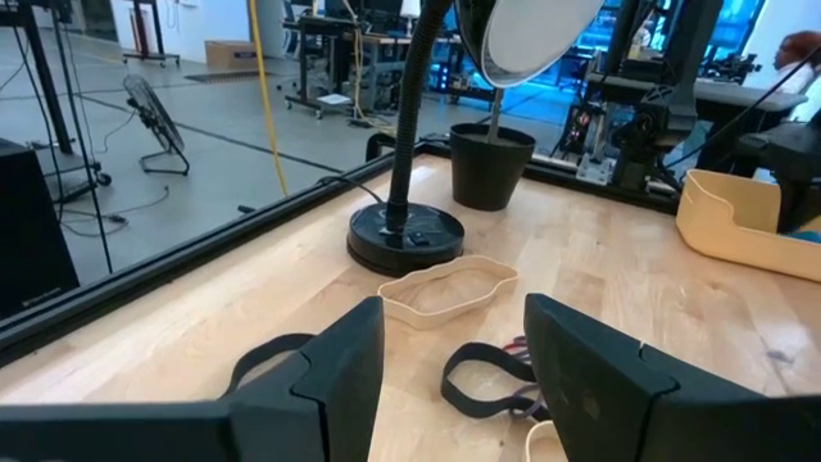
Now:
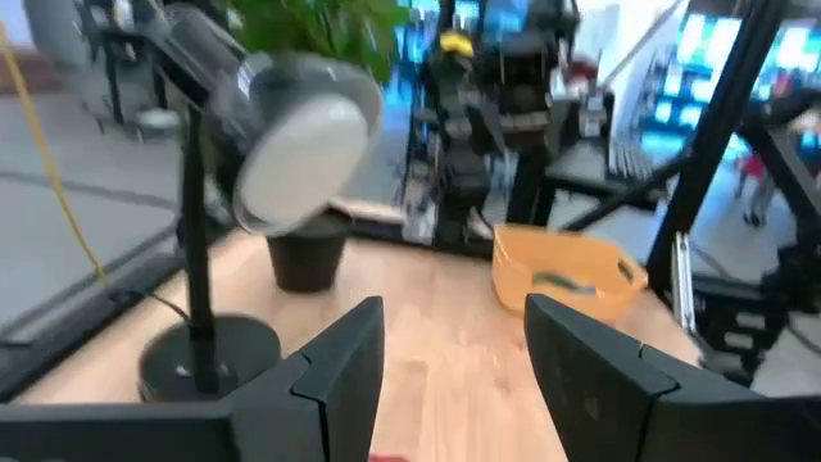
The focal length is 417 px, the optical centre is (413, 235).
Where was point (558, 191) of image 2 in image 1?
[758, 169]
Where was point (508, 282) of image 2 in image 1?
[702, 220]
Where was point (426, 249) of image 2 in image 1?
[599, 195]
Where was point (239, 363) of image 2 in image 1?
[430, 236]
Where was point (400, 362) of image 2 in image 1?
[575, 272]
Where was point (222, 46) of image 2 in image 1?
out of view
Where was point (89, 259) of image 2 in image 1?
hidden
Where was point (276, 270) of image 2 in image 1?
[456, 183]
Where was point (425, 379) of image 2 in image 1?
[602, 290]
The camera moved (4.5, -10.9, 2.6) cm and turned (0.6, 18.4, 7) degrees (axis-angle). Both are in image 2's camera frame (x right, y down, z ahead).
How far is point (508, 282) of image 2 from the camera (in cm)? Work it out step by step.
In image 1: (702, 220)
Lens distortion: small
With the camera's turn undone = (702, 220) rotated by (-0.6, -18.4, -7) degrees = (532, 204)
Parallax in y = 204 - 282 = -78 px
Pixels from centre = 204 - 235 = -31 px
Depth = (focal length * move down - pixels from centre * move ahead) / parallax = (417 * (-10.9) - (-31) * 2.6) / (-78) = (-4545.3 - (-80.6)) / (-78) = -4464.7 / (-78) = 57.2 cm
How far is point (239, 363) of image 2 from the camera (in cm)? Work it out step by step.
In image 1: (430, 236)
Lens distortion: small
With the camera's turn undone = (430, 236) rotated by (-0.6, -18.4, -7) degrees = (294, 247)
Parallax in y = 247 - 363 = -116 px
Pixels from centre = 247 - 235 = 12 px
Depth = (focal length * move down - pixels from centre * move ahead) / parallax = (417 * (-10.9) - 12 * 2.6) / (-116) = (-4545.3 - 31.2) / (-116) = -4576.5 / (-116) = 39.5 cm
